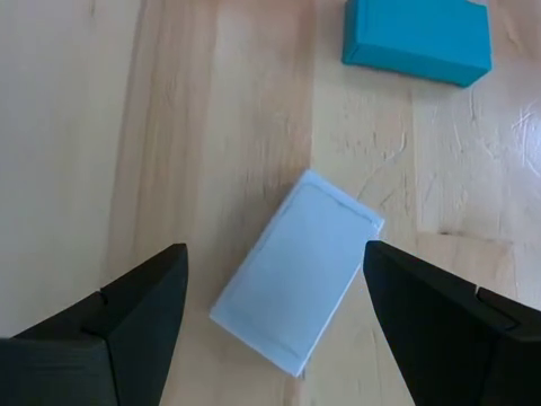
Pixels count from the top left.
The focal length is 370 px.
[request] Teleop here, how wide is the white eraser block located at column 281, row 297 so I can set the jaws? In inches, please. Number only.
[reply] 1.3
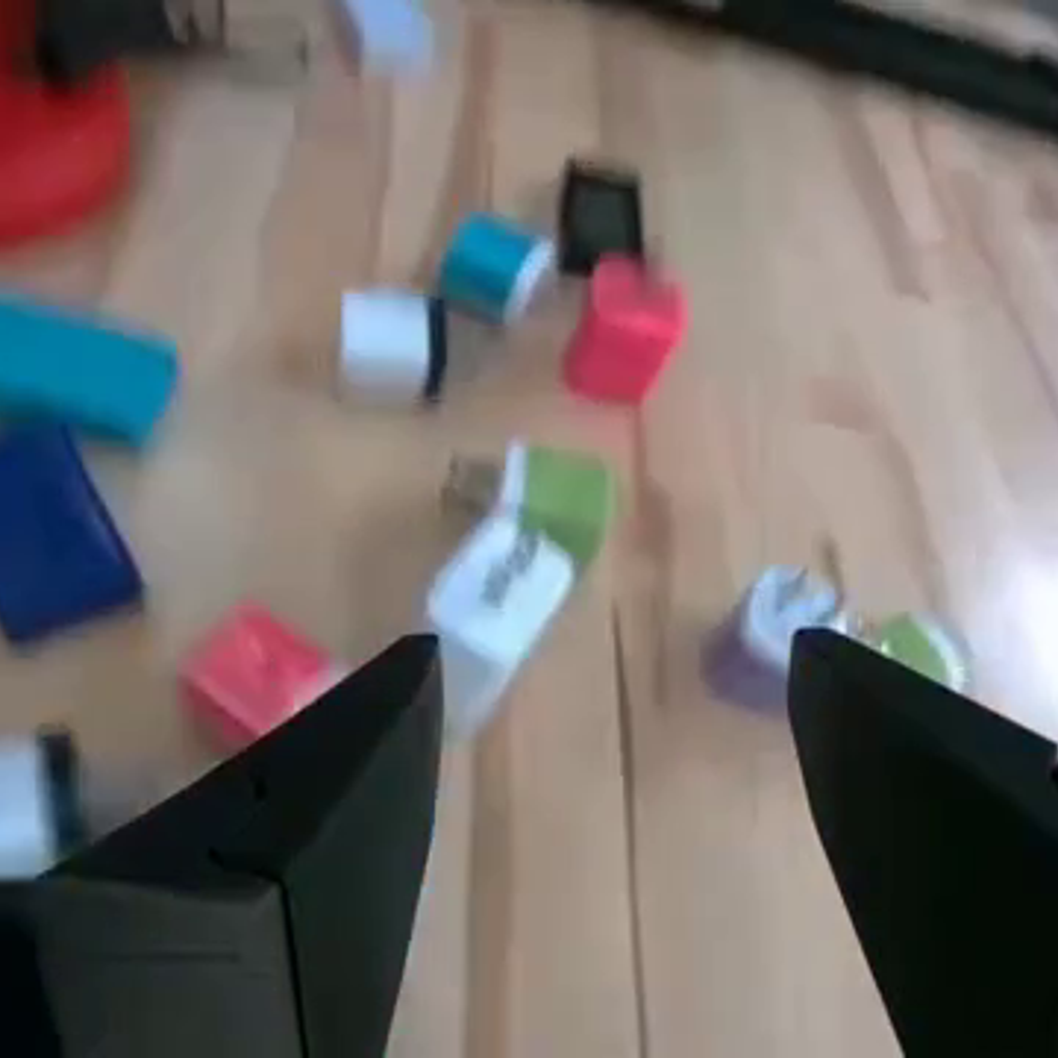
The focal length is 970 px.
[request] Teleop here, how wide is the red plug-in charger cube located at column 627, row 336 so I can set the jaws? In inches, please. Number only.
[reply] 1.3
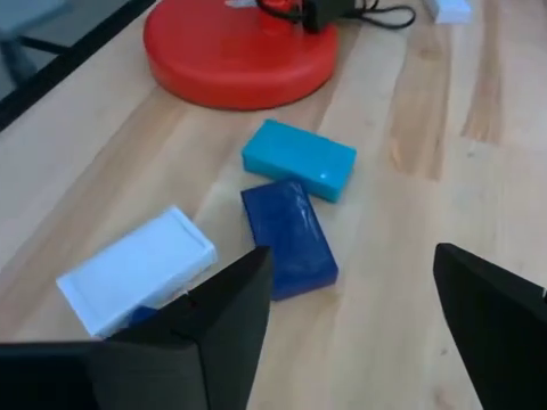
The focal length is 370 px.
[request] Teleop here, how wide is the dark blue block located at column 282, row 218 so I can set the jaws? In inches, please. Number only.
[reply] 1.2
